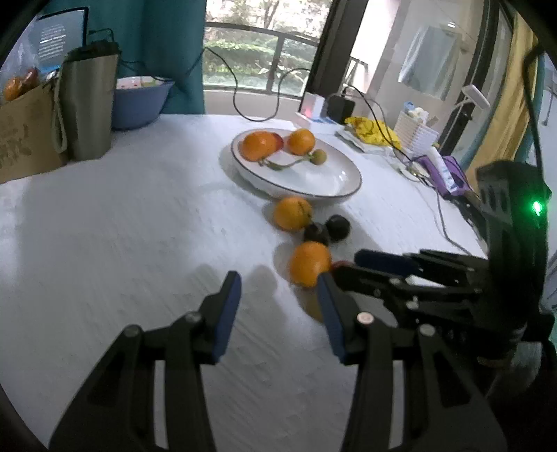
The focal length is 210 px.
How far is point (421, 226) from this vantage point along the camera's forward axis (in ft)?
0.915

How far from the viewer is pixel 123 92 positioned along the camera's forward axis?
0.676 ft

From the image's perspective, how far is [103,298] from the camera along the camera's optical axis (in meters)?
0.110

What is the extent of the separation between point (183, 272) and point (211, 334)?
0.092 m

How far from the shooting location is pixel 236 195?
22.6 cm

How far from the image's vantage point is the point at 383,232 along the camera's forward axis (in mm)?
245

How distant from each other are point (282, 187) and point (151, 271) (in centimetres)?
14.0

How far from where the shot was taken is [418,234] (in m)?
0.262

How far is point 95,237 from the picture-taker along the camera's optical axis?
5.46 inches

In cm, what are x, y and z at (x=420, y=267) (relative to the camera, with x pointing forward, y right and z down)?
(14.9, 12.2, 3.6)

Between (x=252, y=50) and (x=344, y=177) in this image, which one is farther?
(x=252, y=50)

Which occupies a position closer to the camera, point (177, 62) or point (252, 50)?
point (177, 62)

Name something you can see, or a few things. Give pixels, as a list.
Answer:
- plate [334, 195]

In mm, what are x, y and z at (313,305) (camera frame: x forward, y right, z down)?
(157, 29, 64)

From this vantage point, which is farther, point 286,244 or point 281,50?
point 281,50

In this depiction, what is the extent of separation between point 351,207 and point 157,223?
8.88 inches

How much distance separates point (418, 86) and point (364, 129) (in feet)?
5.015

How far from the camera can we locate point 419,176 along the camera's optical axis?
1.363 ft
